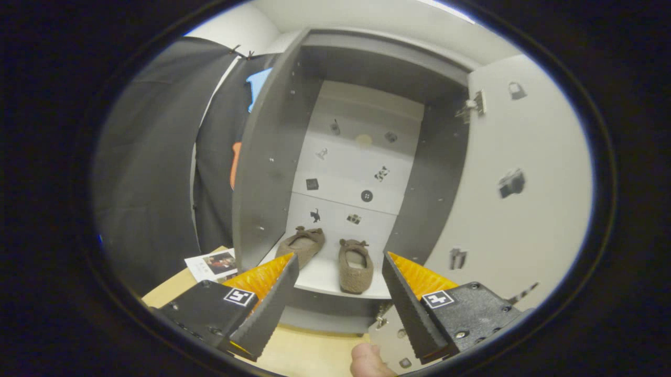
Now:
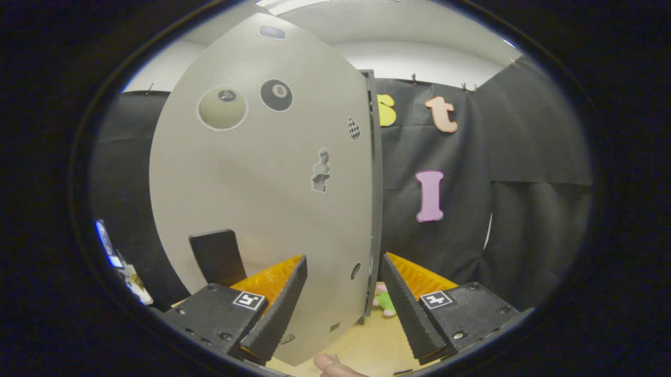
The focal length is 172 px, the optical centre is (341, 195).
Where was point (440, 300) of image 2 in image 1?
on the gripper
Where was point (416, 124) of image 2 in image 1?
hidden
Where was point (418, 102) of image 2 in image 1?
hidden
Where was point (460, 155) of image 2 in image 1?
hidden
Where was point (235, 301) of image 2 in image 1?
on the gripper
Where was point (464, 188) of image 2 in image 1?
hidden
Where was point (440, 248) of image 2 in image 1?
hidden
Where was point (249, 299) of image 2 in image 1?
on the gripper
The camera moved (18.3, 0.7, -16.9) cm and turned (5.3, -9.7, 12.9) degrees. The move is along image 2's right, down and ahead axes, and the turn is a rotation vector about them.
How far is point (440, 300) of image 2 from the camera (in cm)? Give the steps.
Match in image 1: it moves with the camera, so can't triangulate
Depth ≈ 6.5 cm
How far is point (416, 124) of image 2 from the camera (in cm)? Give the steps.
Match in image 1: hidden, so can't triangulate
Depth ≈ 82.4 cm
